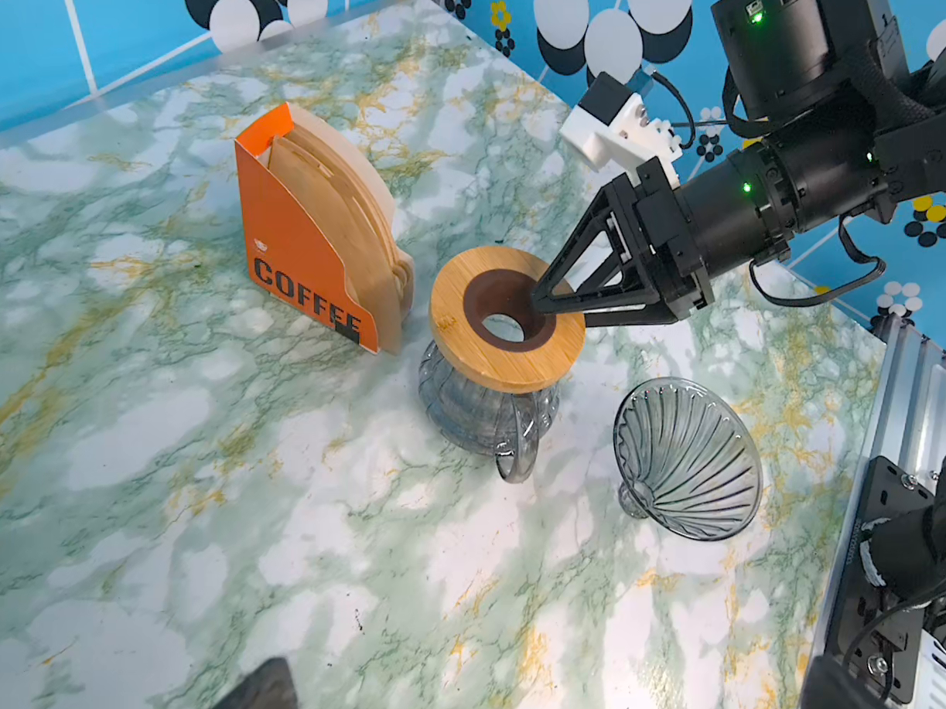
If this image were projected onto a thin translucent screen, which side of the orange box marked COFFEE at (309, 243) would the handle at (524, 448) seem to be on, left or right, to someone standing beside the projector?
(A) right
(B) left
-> (A) right
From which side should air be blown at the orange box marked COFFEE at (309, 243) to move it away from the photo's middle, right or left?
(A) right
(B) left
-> (A) right
